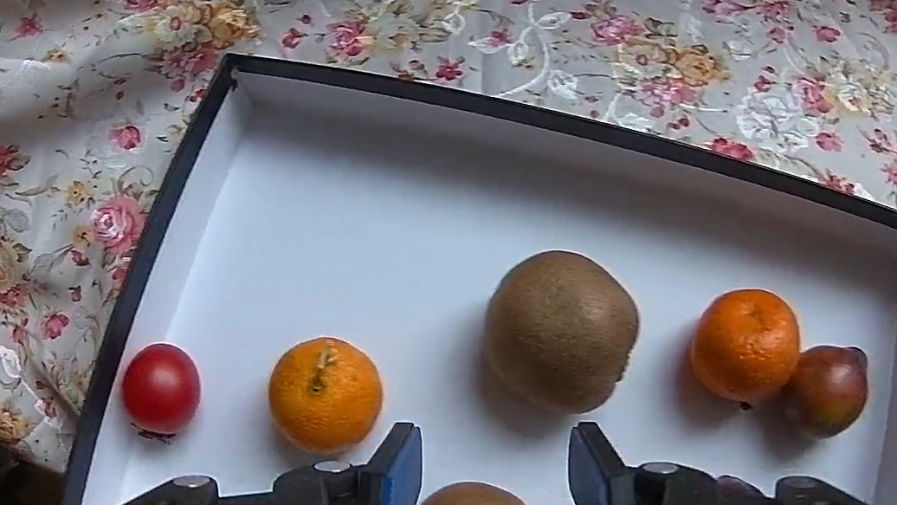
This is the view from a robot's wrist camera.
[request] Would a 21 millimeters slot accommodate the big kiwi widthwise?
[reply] No.
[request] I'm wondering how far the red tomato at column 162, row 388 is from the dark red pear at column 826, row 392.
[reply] 251 millimeters.
